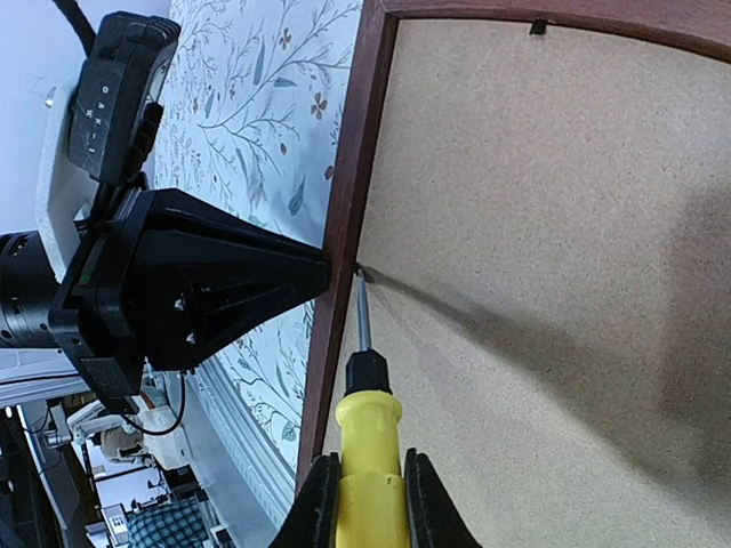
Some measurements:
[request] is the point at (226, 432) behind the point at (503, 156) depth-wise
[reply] Yes
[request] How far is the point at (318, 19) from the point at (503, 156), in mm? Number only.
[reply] 137
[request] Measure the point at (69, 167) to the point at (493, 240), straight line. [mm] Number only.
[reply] 144
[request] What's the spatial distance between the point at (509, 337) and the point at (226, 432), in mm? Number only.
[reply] 400
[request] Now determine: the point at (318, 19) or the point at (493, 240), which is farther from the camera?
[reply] point at (318, 19)
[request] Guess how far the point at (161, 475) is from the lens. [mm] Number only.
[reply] 3168
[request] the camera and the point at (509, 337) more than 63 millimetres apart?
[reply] Yes
